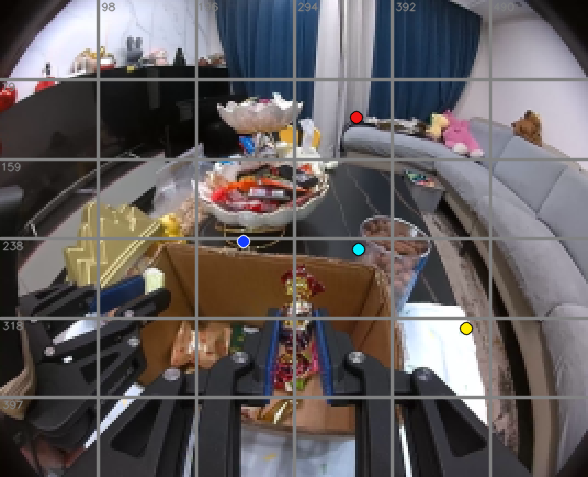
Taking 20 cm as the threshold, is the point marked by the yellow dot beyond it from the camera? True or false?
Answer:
true
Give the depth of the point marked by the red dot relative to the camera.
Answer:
206.1 cm
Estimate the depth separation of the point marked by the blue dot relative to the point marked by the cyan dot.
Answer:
18.3 cm
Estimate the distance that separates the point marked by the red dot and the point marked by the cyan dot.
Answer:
235.0 cm
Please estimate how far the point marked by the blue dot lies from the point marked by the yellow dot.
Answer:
47.1 cm
